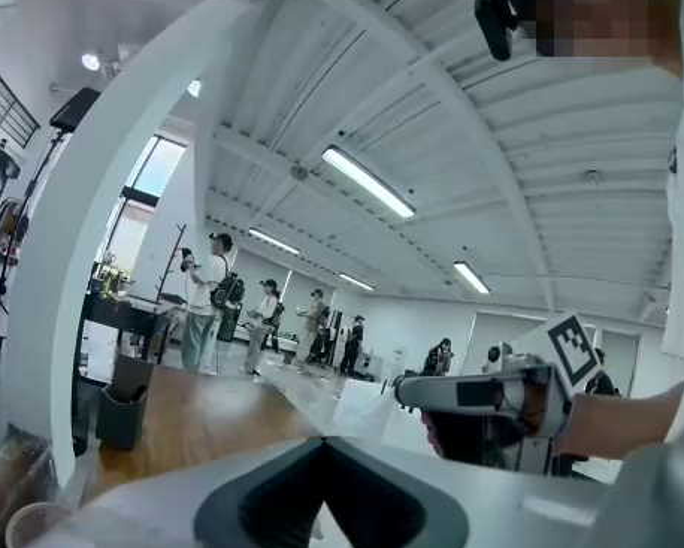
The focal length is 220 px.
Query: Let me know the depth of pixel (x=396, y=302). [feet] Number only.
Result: 15.6
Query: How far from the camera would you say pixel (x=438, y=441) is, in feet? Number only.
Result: 0.5
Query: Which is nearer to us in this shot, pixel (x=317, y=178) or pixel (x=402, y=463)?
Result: pixel (x=402, y=463)
